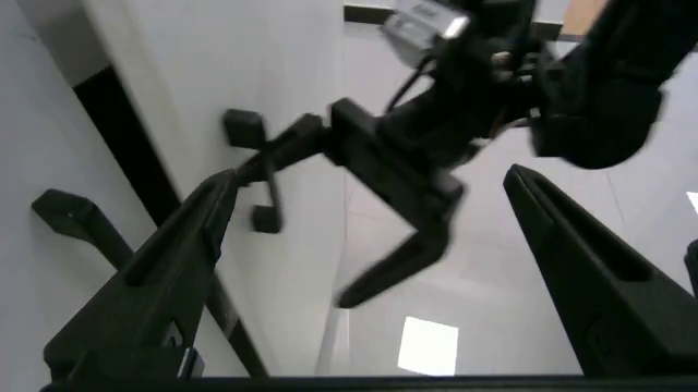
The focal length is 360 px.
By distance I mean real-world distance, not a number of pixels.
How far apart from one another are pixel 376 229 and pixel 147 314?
950 mm

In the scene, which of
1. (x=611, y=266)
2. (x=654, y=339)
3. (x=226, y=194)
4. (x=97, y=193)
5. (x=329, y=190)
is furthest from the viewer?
(x=329, y=190)

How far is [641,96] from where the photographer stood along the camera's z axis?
0.760 feet

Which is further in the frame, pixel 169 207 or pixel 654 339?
pixel 169 207

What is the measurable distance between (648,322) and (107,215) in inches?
9.53

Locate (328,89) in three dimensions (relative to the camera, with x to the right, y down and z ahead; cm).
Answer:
(-3.1, -16.3, 53.7)

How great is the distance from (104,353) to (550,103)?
0.888 feet

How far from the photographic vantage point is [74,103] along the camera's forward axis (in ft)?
0.579

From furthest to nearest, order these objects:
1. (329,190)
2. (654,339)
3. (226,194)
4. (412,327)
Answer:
1. (412,327)
2. (329,190)
3. (226,194)
4. (654,339)

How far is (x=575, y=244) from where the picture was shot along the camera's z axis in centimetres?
9.0

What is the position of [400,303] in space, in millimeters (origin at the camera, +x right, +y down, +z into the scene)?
(124, 252, 855)

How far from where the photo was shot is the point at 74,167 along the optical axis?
7.19 inches

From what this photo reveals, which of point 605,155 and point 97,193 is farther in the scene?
point 605,155

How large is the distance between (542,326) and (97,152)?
981 millimetres

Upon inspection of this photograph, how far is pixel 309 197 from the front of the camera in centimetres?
53.6

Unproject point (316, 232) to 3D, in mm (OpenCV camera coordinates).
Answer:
(-55, 58, 608)

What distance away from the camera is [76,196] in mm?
171

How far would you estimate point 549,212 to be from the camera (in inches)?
4.06

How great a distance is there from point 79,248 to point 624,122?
13.53 inches

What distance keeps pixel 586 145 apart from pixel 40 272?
0.336 meters

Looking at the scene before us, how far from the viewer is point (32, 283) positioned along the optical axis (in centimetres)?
17.0

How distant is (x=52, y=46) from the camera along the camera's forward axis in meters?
0.159
